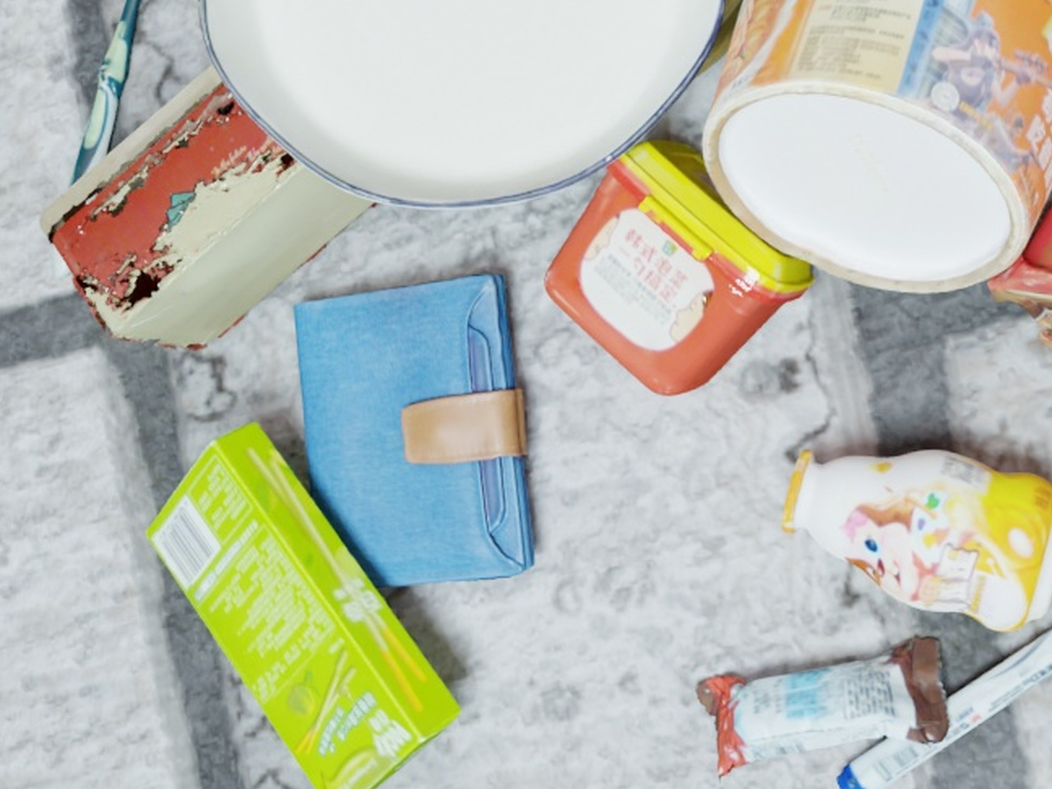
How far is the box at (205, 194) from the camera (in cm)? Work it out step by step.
Edge pixels: (92, 311), (283, 146)
True size: about 11.1 cm
Size in the image = sqrt((283 - 92)^2 + (311 - 146)^2) = 252 px
Focal length: about 1490 px
Distance from the camera = focal length * true size / size in the image = 1490 * 11.1 / 252 = 65.6 cm
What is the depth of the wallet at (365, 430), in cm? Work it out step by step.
Edge pixels: (397, 288), (428, 583)
True size: about 13.1 cm
Size in the image = sqrt((428 - 397)^2 + (583 - 288)^2) = 297 px
Distance from the camera = focal length * true size / size in the image = 1490 * 13.1 / 297 = 65.7 cm
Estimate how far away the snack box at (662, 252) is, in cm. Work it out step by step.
Edge pixels: (599, 183), (752, 337)
True size: about 9.0 cm
Size in the image = sqrt((752 - 599)^2 + (337 - 183)^2) = 217 px
Distance from the camera = focal length * true size / size in the image = 1490 * 9.0 / 217 = 61.8 cm
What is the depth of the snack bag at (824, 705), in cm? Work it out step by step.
Edge pixels: (702, 705), (941, 668)
True size: about 9.9 cm
Size in the image = sqrt((941 - 702)^2 + (705 - 668)^2) = 242 px
Distance from the camera = focal length * true size / size in the image = 1490 * 9.9 / 242 = 61.0 cm
